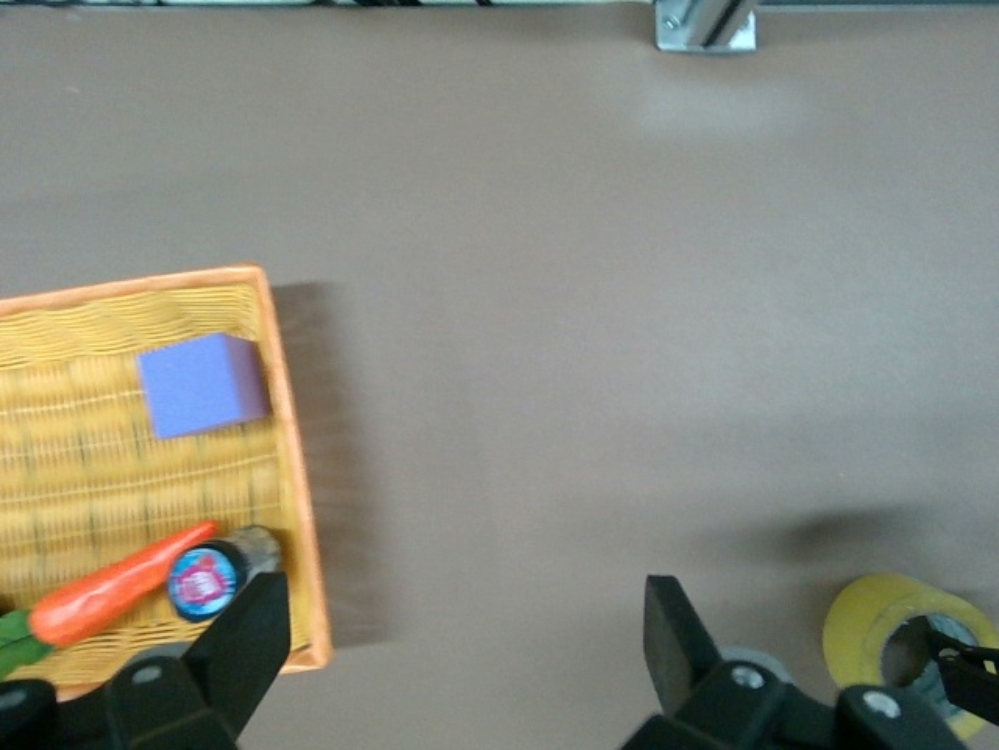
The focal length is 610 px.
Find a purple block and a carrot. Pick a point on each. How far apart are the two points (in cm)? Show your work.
Purple block: pixel (203, 383), depth: about 41.1 cm
Carrot: pixel (78, 610), depth: about 43.1 cm
Gap across the image: about 19.2 cm
Depth gap = 43.1 - 41.1 = 2.0 cm
Straight-line distance = sqrt(gap across the image^2 + depth gap^2) = sqrt(19.2^2 + 2.0^2) = 19.3 cm
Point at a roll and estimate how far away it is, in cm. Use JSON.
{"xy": [882, 602], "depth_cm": 44.0}
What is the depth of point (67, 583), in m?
0.441
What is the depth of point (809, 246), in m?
0.496
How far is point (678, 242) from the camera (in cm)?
49.3
